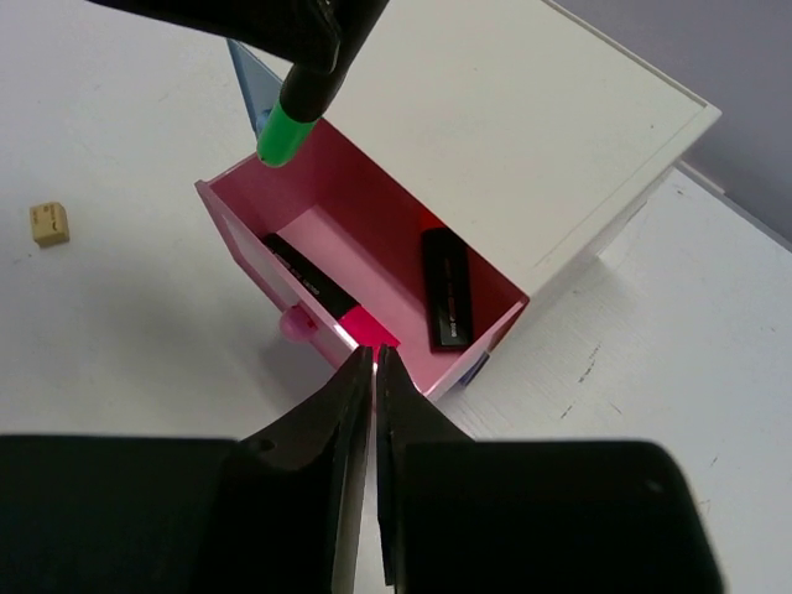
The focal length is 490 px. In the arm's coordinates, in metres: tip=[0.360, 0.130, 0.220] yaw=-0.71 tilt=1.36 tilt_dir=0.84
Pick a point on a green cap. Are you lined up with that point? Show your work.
Green cap: at (281, 136)
Spot straight below the gripper: (367, 463)
Offset right in the image ≈ -0.036 m
Offset up in the image ≈ 0.081 m
Image right, in the arm's axes = (cos(yaw), sin(yaw)) = (cos(-0.71), sin(-0.71)) = (0.758, -0.652)
Image up, in the arm's axes = (-sin(yaw), cos(yaw)) = (0.652, 0.758)
Move = offset right × image right + offset up × image up = -0.036 × (0.758, -0.652) + 0.081 × (0.652, 0.758) = (0.026, 0.085) m
Goal = tip + move = (0.360, 0.130) + (0.026, 0.085) = (0.386, 0.215) m
Distance to move = √(0.026² + 0.085²) = 0.089 m
Lined up (within 0.02 m)? 0.089 ≥ 0.02, so no
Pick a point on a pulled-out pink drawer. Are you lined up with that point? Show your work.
Pulled-out pink drawer: at (331, 203)
Spot straight below the gripper: (367, 463)
Offset right in the image ≈ -0.029 m
Offset up in the image ≈ 0.148 m
Image right, in the arm's axes = (cos(yaw), sin(yaw)) = (cos(-0.71), sin(-0.71)) = (0.758, -0.652)
Image up, in the arm's axes = (-sin(yaw), cos(yaw)) = (0.652, 0.758)
Move = offset right × image right + offset up × image up = -0.029 × (0.758, -0.652) + 0.148 × (0.652, 0.758) = (0.075, 0.131) m
Goal = tip + move = (0.360, 0.130) + (0.075, 0.131) = (0.435, 0.261) m
Distance to move = √(0.075² + 0.131²) = 0.151 m
Lined up (within 0.02 m)? 0.151 ≥ 0.02, so no
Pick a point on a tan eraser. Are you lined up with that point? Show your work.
Tan eraser: at (47, 217)
Spot straight below the gripper: (367, 463)
Offset right in the image ≈ -0.261 m
Offset up in the image ≈ 0.181 m
Image right, in the arm's axes = (cos(yaw), sin(yaw)) = (cos(-0.71), sin(-0.71)) = (0.758, -0.652)
Image up, in the arm's axes = (-sin(yaw), cos(yaw)) = (0.652, 0.758)
Move = offset right × image right + offset up × image up = -0.261 × (0.758, -0.652) + 0.181 × (0.652, 0.758) = (-0.080, 0.307) m
Goal = tip + move = (0.360, 0.130) + (-0.080, 0.307) = (0.280, 0.437) m
Distance to move = √((-0.080)² + 0.307²) = 0.317 m
Lined up (within 0.02 m)? 0.317 ≥ 0.02, so no
